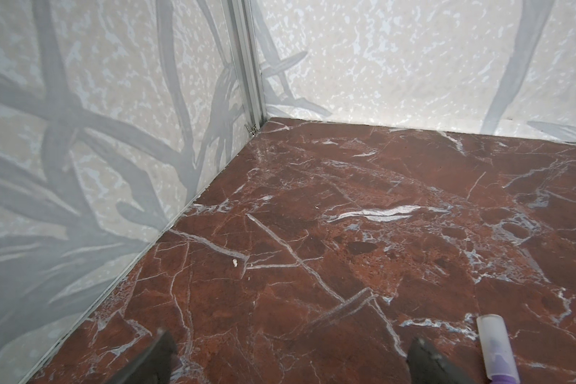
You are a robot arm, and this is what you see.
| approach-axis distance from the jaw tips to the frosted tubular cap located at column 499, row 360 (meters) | 0.031 |
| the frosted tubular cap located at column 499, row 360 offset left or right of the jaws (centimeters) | right by 12.9 |
